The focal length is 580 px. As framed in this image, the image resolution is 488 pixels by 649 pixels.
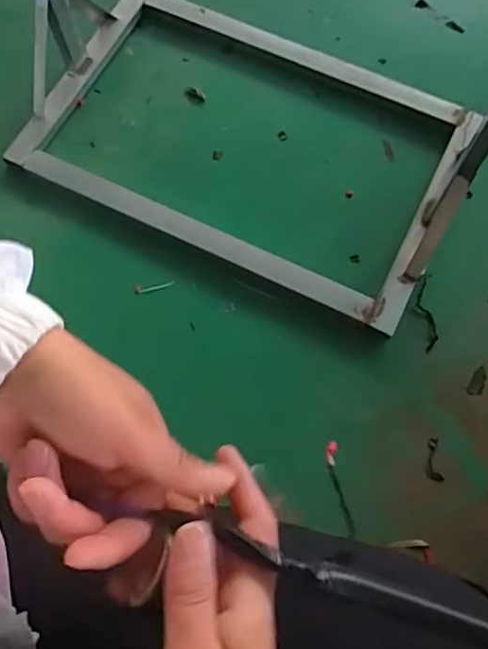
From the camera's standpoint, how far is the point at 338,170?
1.082 metres

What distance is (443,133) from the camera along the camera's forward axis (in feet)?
3.540

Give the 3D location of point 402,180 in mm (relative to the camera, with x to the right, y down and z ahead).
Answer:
(294, -267, 1066)

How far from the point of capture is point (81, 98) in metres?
1.121

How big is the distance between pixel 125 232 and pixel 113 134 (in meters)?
0.221

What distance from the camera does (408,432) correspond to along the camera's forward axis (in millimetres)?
922

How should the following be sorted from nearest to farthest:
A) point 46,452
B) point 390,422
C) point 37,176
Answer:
point 46,452
point 390,422
point 37,176

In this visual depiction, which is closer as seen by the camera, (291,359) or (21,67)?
(291,359)

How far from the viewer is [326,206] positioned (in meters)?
1.076

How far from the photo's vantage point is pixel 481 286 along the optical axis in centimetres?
100.0

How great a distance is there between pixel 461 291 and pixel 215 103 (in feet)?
1.920

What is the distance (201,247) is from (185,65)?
39.5 cm

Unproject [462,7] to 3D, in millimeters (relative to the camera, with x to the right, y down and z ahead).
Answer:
(449, -652, 1173)

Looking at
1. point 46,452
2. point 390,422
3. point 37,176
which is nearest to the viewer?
point 46,452

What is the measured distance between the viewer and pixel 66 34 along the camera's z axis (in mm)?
1092

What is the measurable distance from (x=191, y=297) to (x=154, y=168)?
10.93 inches

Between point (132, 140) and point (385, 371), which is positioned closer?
point (385, 371)

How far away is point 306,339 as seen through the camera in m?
0.967

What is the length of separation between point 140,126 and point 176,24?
0.740 feet

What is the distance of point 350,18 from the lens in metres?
1.197

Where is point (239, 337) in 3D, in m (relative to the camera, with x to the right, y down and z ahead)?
(-0.007, 0.022, 0.989)

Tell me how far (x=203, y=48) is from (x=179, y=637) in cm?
113.2

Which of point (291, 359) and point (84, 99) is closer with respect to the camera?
point (291, 359)
